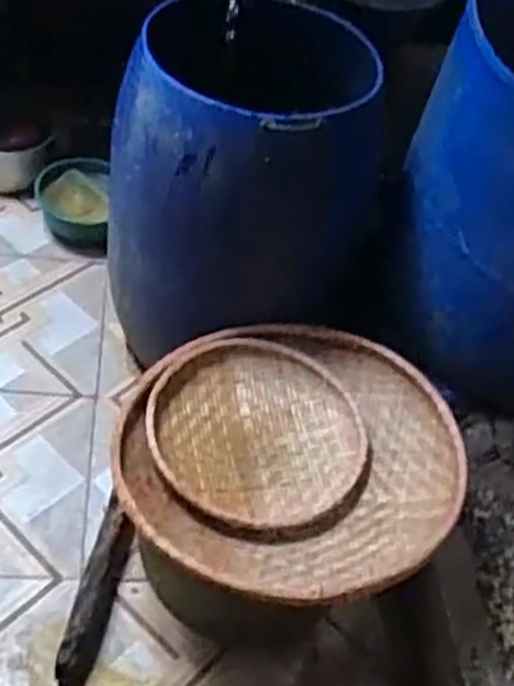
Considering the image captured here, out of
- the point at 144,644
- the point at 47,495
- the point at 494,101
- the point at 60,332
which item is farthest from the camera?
the point at 60,332

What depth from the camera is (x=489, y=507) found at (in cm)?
159.9

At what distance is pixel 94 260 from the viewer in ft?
6.813

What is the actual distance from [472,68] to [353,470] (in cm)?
69.2

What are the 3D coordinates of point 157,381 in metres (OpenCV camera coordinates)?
(-0.169, 0.063, 1.457)

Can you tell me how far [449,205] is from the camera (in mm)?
1482

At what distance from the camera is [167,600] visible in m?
1.559

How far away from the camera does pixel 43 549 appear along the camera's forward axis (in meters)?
1.615

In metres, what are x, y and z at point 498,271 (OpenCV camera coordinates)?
(0.414, -0.123, 1.471)

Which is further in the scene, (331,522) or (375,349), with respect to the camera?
(375,349)

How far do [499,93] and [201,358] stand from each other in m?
0.682

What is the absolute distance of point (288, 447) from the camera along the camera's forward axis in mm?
1503

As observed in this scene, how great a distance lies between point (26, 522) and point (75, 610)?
0.208 meters

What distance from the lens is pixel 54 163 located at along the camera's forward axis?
207.4cm

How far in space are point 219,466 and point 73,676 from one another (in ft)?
1.291

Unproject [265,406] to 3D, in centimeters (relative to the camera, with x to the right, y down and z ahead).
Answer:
(1.5, 11.3, 157.0)

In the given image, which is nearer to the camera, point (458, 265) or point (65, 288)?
point (458, 265)

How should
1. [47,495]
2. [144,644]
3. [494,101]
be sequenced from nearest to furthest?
[494,101]
[144,644]
[47,495]

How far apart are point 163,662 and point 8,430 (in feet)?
1.821

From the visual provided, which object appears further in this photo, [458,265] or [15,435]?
[15,435]

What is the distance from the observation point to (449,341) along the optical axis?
64.18 inches

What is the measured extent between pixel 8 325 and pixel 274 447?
745mm

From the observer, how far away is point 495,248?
57.05 inches
